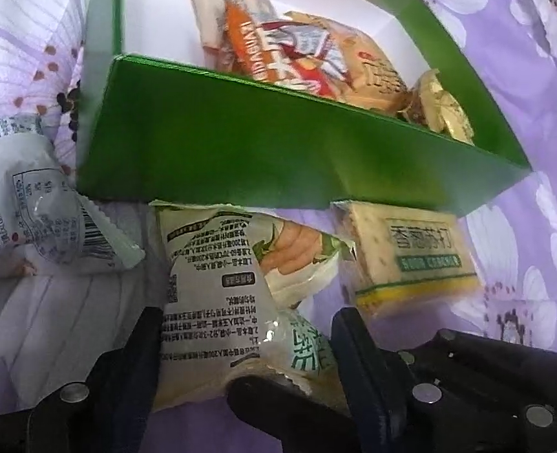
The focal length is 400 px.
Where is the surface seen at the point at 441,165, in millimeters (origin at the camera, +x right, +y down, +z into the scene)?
(81, -29, 185)

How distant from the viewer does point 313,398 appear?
0.333ft

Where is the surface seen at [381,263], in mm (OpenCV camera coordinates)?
(49, 18, 186)

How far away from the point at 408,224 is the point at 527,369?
0.11m

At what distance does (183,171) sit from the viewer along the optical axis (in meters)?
0.14

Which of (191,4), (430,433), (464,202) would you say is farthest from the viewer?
(464,202)

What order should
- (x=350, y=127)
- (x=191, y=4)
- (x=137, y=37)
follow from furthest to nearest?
(x=191, y=4) → (x=137, y=37) → (x=350, y=127)

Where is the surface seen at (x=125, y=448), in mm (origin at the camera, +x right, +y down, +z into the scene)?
(-32, 48, 71)

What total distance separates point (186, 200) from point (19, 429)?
10.9 cm

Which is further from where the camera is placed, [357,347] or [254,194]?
[254,194]

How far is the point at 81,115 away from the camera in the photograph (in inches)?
5.18

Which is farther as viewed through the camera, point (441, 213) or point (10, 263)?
point (441, 213)

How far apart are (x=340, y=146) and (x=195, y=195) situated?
0.06 meters

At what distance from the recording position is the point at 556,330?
0.31 meters

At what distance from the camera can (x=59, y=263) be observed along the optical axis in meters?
0.11

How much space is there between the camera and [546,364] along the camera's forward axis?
0.12m

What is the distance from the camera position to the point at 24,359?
98 millimetres

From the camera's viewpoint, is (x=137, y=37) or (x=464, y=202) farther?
(x=464, y=202)

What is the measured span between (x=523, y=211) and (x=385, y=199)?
0.27 m

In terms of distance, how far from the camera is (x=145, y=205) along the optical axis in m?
0.15

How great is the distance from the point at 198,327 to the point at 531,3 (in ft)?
2.31

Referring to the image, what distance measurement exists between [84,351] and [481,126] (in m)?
0.29

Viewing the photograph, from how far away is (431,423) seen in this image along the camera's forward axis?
0.227ft
